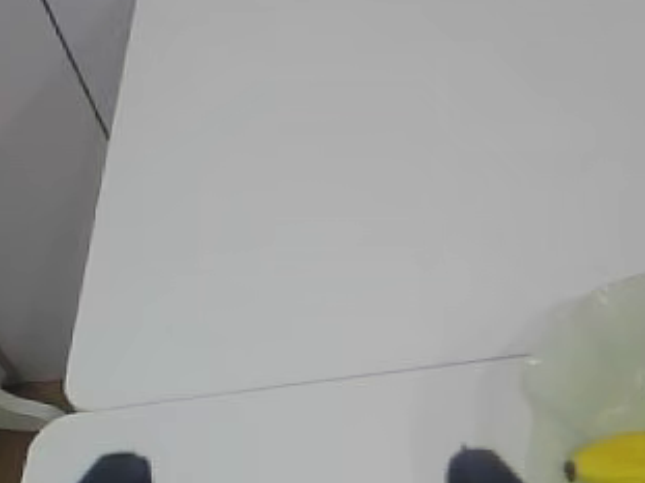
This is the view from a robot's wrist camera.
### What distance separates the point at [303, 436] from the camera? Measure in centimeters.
About 65.2 cm.

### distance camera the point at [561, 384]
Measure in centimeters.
It's about 60.1 cm away.

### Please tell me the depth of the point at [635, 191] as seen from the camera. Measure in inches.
29.2 in, roughly.

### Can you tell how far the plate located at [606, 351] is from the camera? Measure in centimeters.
Estimated at 61.6 cm.

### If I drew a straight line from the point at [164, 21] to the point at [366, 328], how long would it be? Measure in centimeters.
That's roughly 46.8 cm.

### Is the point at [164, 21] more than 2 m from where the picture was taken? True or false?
False

